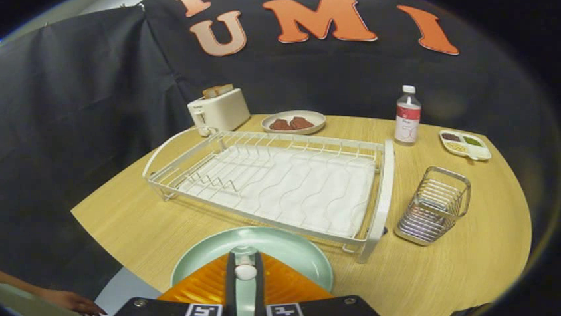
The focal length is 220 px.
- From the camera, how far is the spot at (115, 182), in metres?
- 0.501 metres
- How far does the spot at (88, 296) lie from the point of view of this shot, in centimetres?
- 59.2 centimetres
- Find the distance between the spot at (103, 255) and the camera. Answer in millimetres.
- 735 millimetres
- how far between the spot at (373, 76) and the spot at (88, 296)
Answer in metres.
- 1.776 metres
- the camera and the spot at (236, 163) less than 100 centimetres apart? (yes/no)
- yes
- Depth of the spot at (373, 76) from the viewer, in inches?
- 24.2 inches
